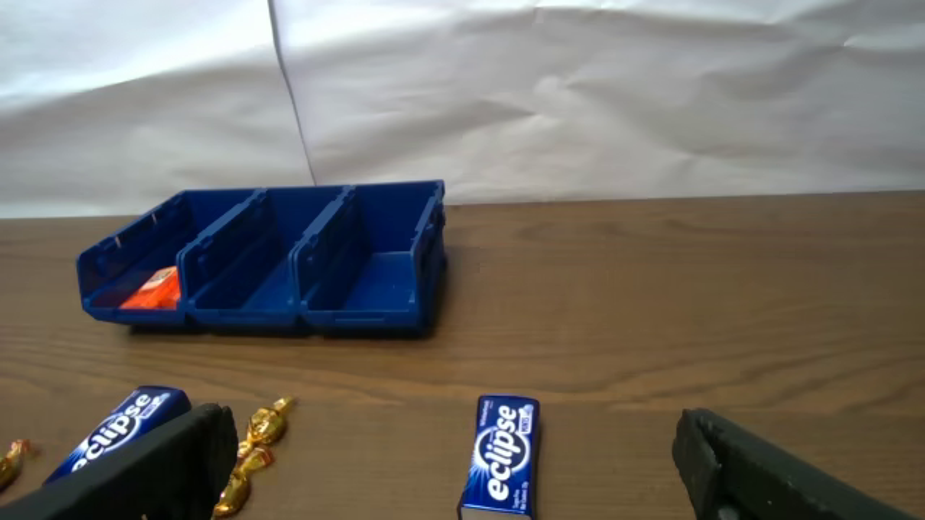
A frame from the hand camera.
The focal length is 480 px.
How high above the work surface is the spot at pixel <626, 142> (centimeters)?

It's 7.4 cm up.

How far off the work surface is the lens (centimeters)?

It's 24.9 cm up.

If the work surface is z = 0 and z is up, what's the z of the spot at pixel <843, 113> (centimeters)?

Its height is 9.5 cm.

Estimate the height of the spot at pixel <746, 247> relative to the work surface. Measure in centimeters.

Its height is 0.0 cm.

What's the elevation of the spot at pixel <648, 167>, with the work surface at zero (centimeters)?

It's 4.1 cm up.

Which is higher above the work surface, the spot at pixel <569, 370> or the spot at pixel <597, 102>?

It's the spot at pixel <597, 102>.

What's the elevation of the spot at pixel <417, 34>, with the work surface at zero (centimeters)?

Its height is 20.9 cm.

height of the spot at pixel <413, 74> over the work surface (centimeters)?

It's 16.7 cm up.

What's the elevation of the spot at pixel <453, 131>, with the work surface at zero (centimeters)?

It's 9.8 cm up.

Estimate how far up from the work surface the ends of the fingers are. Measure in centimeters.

The drop is 17.3 cm.

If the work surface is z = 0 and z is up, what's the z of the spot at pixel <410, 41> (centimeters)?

It's 20.2 cm up.

